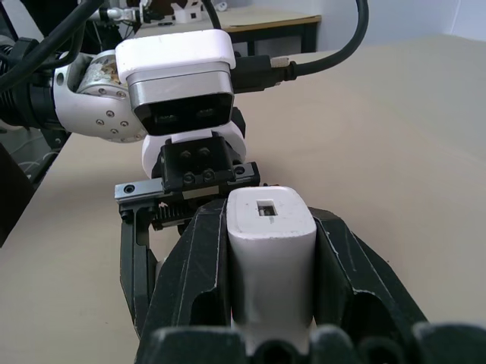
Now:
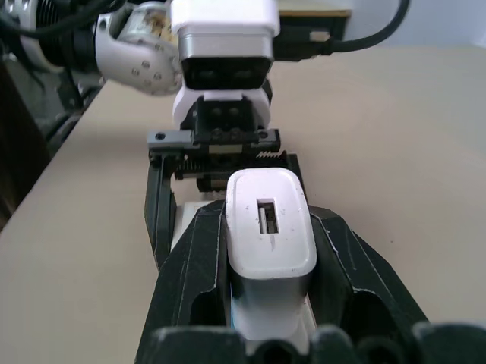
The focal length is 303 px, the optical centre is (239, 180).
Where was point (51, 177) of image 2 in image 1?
[20, 244]
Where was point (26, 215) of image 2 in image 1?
out of view
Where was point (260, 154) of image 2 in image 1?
hidden
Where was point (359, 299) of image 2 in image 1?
on the gripper
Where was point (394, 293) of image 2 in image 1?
on the gripper
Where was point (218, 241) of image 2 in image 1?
on the gripper
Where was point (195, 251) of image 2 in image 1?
on the gripper
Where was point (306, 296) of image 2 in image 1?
on the gripper
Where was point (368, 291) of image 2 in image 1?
on the gripper
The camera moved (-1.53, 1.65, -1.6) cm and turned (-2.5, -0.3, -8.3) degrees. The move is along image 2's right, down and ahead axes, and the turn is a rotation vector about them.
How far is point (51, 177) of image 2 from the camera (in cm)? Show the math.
Match in image 1: (20, 244)
Lens distortion: small
Without the rotation = (20, 244) rotated by (2.5, 0.3, 8.3) degrees = (18, 198)
Shift in x = 18 - 51 = -33 px
Pixels from centre = 18 - 239 = -221 px
Depth = (focal length * move right - pixels from centre * move ahead) / shift = (303 * (-1.53) - (-221) * (-1.6)) / (-33) = (-463.59 - 353.6) / (-33) = -817.19 / (-33) = 24.8 cm
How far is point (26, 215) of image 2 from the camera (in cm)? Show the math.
Match in image 1: out of view, so can't triangulate
Depth by eye: about 20.7 cm
